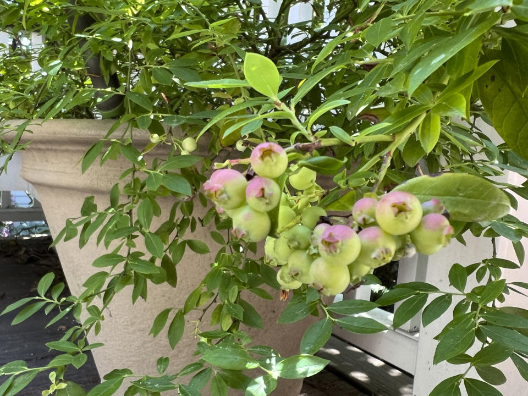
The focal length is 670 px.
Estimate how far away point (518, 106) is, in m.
0.231
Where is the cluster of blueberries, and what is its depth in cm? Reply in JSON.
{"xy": [313, 226], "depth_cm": 20.2}
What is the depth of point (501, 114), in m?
0.233
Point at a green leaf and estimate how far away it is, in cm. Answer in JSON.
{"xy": [461, 195], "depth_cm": 19.7}
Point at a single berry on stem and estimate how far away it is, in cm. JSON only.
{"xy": [398, 212], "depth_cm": 18.1}
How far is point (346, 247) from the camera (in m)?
0.181
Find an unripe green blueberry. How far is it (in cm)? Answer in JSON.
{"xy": [339, 244], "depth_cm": 18.0}
